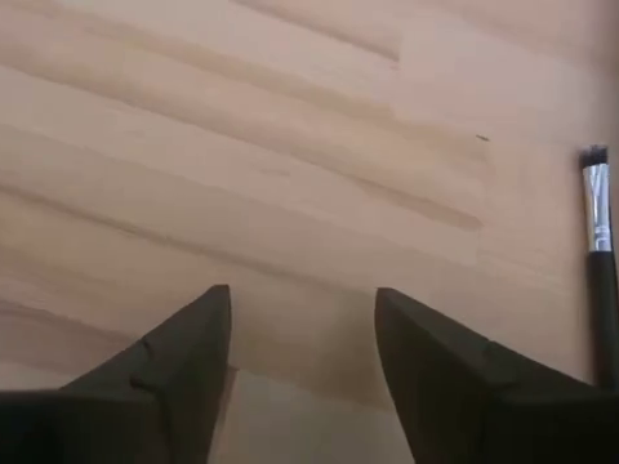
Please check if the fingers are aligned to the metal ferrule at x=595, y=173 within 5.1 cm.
no
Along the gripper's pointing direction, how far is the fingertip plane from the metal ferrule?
approx. 4.4 cm
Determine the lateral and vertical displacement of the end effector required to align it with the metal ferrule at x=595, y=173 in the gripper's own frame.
10.2 cm to the right, 2.6 cm up
